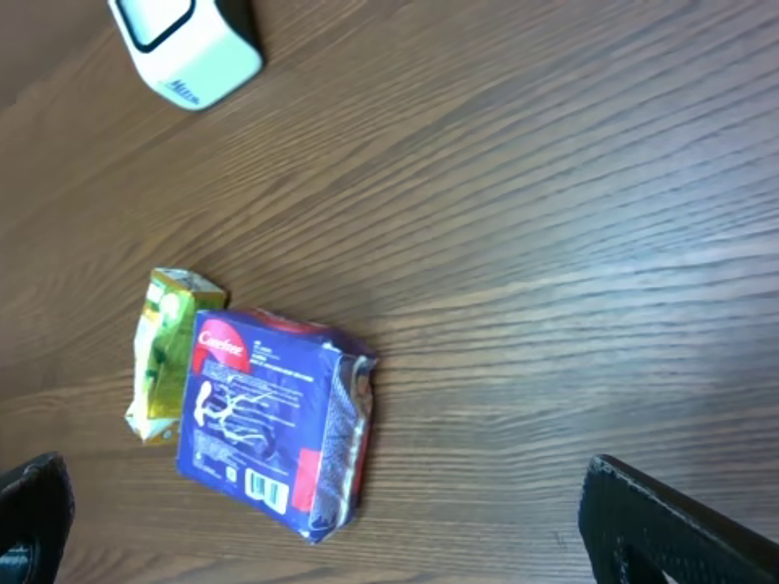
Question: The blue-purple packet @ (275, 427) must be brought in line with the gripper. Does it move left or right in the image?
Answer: right

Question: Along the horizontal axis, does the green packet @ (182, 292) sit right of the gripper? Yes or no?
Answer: no

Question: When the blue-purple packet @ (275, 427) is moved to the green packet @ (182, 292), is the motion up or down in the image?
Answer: up

